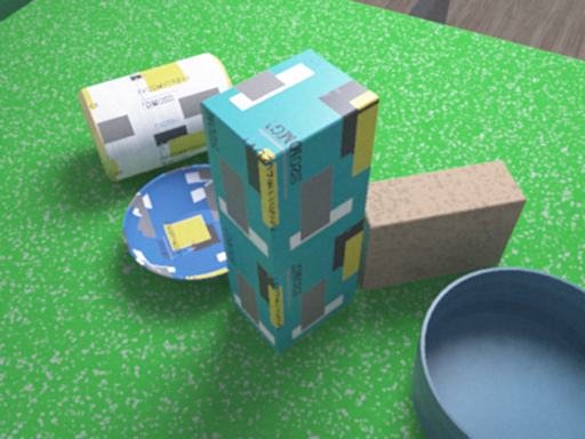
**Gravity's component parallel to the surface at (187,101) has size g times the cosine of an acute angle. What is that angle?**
48 degrees

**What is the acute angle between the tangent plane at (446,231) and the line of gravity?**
0 degrees

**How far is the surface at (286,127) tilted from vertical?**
90 degrees

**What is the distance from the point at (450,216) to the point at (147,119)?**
22.7 centimetres

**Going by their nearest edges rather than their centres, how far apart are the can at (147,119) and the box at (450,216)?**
12.7 centimetres

